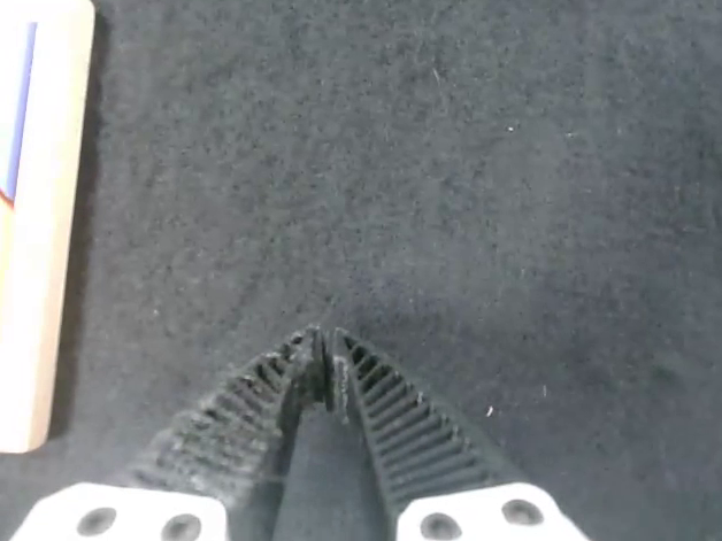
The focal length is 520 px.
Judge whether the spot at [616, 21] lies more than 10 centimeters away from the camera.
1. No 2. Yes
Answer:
2
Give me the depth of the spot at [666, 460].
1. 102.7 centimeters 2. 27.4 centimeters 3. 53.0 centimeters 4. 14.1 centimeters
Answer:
4
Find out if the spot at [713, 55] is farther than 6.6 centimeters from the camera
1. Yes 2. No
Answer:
1
